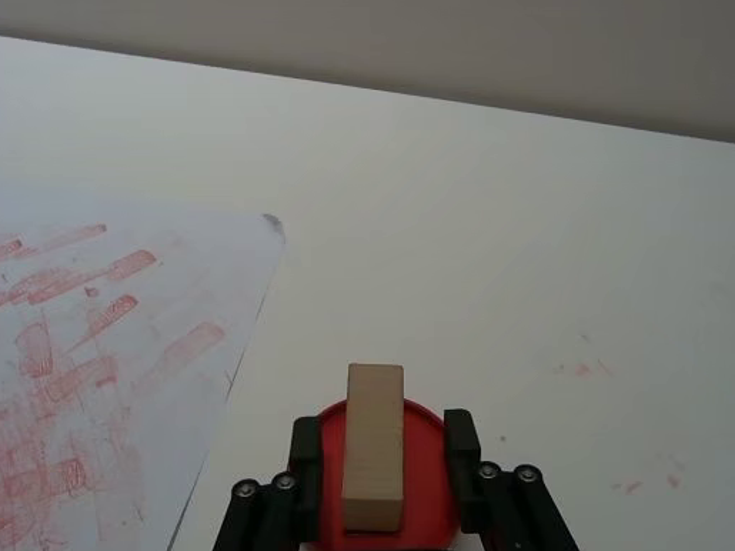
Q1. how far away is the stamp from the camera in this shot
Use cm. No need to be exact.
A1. 14

